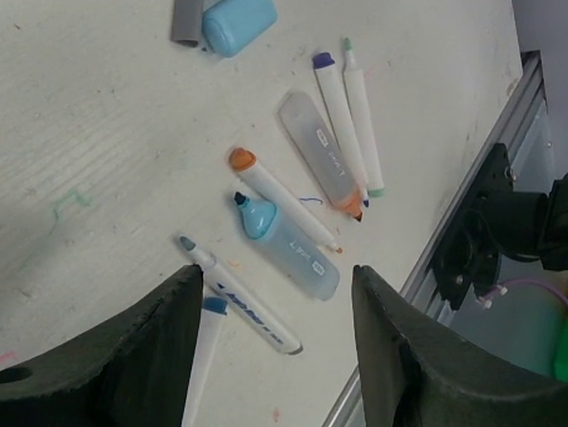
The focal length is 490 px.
Prompt: Need depth of the spot at pixel (79, 68) from the camera. In cm, please.
Response: 19.3

Prompt: Need depth of the spot at pixel (518, 113) from the camera. In cm, please.
Response: 59.8

Prompt: Need depth of the spot at pixel (460, 226) from the camera. In cm, please.
Response: 45.6

Prompt: Need depth of the spot at pixel (59, 329) from the camera. In cm, please.
Response: 19.7

